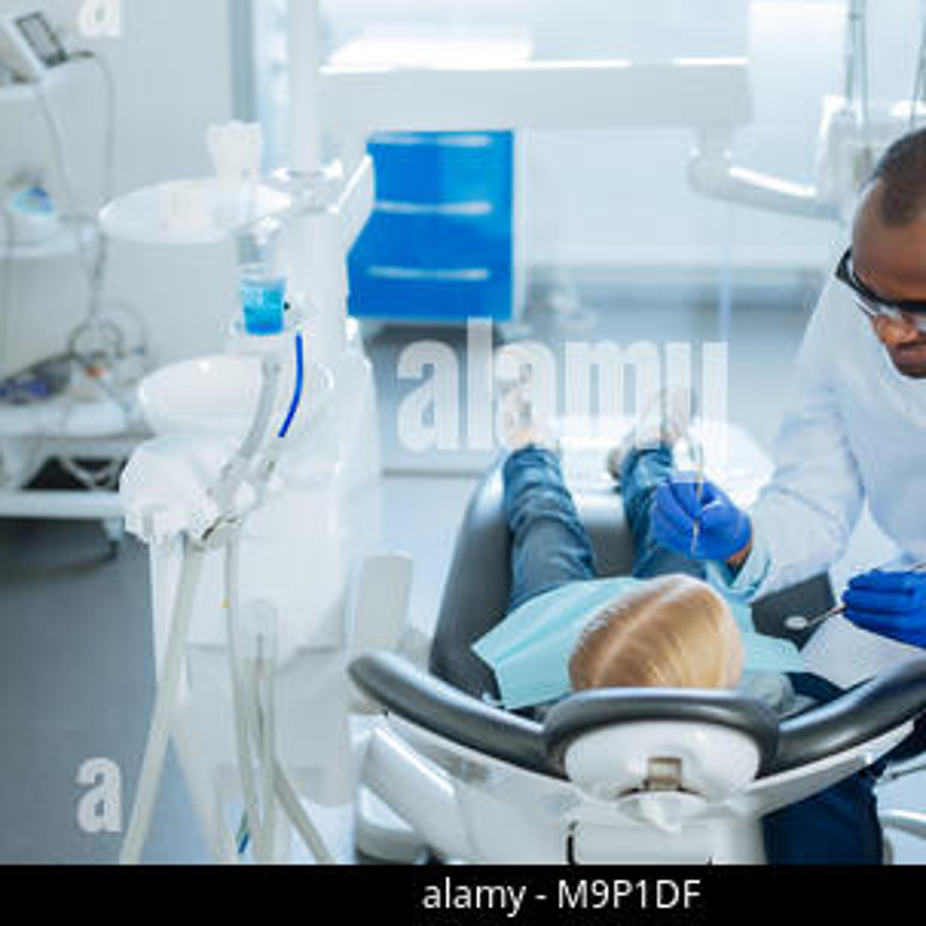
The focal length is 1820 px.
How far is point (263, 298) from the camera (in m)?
1.707
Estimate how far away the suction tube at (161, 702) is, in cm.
151.0
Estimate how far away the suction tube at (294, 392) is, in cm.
165.4
